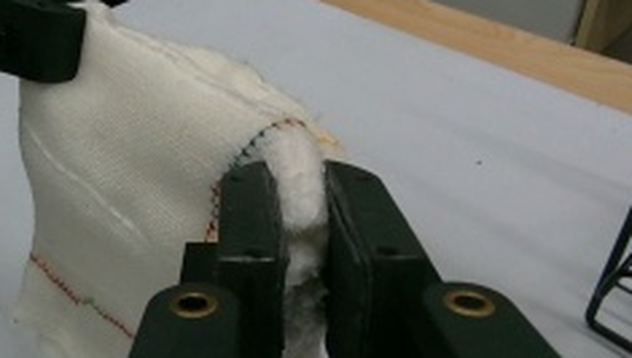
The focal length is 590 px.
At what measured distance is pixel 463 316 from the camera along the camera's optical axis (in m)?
0.068

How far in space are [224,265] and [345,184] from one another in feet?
0.097

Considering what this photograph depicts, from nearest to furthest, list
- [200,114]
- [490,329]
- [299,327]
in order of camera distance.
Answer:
[490,329] < [299,327] < [200,114]

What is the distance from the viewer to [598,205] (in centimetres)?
34.5

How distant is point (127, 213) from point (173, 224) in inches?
0.56

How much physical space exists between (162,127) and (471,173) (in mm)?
256

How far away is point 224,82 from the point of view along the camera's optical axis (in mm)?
145

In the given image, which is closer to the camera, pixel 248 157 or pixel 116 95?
pixel 248 157

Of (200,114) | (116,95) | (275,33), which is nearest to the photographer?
(200,114)

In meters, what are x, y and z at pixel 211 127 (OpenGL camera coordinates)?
(-0.024, 0.012, -0.130)

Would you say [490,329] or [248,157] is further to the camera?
[248,157]

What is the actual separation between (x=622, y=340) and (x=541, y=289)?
0.039 metres

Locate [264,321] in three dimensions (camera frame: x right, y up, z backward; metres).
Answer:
(-0.007, -0.018, -0.076)

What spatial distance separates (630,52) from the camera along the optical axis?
1.655 meters

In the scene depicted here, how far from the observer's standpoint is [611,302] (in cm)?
29.6

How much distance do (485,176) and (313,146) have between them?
0.275 metres

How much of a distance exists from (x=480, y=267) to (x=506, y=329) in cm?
25.4

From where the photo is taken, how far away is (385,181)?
0.362 m

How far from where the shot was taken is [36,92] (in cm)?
16.7

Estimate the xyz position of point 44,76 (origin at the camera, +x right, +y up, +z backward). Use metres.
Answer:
(-0.078, 0.030, -0.160)

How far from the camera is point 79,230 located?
161 mm

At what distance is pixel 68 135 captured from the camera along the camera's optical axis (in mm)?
160

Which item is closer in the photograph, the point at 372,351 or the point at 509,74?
the point at 372,351
